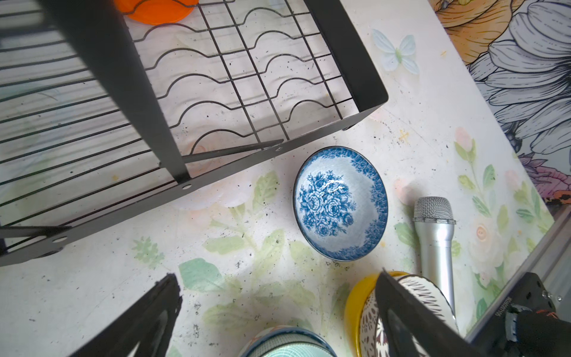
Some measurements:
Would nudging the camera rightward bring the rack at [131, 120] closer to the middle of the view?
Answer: no
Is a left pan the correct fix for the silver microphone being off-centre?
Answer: no
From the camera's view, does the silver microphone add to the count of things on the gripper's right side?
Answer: yes
